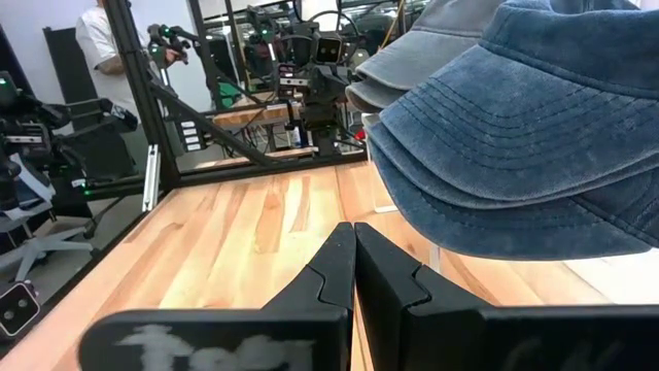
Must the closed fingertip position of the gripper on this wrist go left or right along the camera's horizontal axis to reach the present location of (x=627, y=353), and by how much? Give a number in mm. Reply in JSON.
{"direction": "right", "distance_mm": 22}

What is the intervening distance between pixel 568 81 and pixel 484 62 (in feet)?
0.144

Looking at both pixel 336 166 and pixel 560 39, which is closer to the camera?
pixel 560 39

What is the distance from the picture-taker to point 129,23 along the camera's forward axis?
0.656 meters

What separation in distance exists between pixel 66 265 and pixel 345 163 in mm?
2587

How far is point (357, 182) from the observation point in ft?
2.155

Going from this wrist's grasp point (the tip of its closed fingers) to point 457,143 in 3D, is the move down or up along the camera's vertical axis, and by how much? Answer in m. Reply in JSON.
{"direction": "up", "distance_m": 0.040}

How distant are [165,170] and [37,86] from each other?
3318 millimetres

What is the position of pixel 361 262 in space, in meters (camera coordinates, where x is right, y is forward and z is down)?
(0.009, 0.089, 0.020)

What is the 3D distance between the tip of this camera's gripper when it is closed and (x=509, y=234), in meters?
0.105

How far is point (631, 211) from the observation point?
0.545ft

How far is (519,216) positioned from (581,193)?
0.033 meters

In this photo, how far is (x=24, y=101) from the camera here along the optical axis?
2.136 ft

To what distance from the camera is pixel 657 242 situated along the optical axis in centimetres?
16.6

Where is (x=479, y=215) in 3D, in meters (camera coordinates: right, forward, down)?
(0.079, 0.174, 0.016)

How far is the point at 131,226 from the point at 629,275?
731 mm

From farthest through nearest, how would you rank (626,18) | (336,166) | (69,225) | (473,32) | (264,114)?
(69,225)
(264,114)
(336,166)
(473,32)
(626,18)

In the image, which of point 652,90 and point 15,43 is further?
point 15,43

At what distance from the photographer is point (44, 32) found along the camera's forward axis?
290.2 cm

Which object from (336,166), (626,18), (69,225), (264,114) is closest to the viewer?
(626,18)

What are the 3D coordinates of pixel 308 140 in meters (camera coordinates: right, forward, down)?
(-0.051, 0.849, -0.113)

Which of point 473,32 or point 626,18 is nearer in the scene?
point 626,18

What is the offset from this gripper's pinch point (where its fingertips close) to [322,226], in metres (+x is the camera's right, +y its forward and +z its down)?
(-0.019, 0.407, 0.045)

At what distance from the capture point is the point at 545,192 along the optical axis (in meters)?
0.161

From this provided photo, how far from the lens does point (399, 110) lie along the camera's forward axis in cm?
20.2

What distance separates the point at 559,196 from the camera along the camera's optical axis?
166 millimetres

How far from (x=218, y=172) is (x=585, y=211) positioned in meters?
0.735
